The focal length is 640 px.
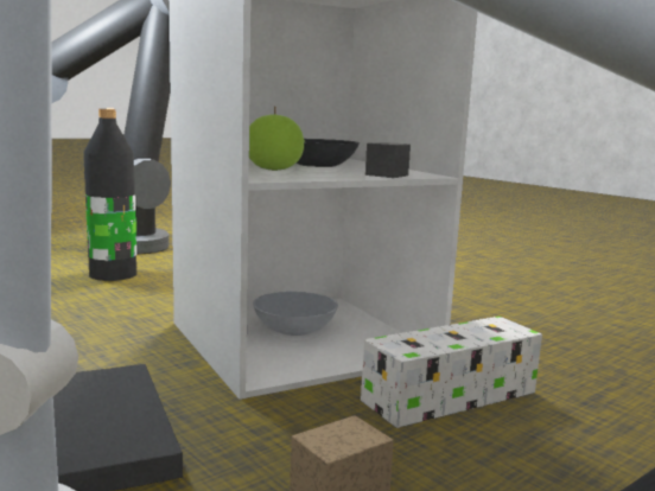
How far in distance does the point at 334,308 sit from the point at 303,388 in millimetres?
198

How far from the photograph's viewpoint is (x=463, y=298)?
1160 millimetres

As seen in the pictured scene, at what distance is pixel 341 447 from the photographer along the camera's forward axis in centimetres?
52.5

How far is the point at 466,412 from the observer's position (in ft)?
2.36

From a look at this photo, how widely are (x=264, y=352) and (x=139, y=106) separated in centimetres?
75.0

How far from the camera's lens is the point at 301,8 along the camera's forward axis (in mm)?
959

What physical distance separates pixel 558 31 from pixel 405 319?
63.1cm

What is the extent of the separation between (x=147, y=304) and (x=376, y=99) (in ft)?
1.63

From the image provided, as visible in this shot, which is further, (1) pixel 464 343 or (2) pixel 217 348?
(2) pixel 217 348

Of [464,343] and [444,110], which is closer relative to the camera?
[464,343]

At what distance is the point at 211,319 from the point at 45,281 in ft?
1.27

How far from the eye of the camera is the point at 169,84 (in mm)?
1388

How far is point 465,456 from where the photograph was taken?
62.8 centimetres

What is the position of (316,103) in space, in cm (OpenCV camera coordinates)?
(-1.8, -22.2, 100.3)

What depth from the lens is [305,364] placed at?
0.81 m

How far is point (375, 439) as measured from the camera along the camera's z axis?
0.54m

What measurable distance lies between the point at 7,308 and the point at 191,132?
45.5cm

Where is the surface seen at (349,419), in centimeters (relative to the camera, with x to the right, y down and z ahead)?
(2.0, 15.7, 57.3)

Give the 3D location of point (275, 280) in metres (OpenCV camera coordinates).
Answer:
(-0.084, 0.057, 1.034)

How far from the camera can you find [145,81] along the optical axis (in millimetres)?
1358
